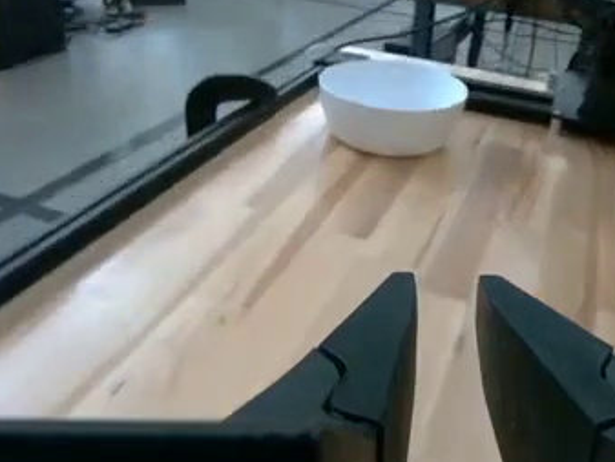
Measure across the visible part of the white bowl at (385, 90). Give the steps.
Actual size ≈ 14.3 cm
Edge pixels: (323, 108), (462, 108)
Size in pixels = 462 - 323 = 139 px
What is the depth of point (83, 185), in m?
2.209
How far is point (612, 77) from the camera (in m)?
0.691
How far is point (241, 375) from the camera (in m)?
0.343
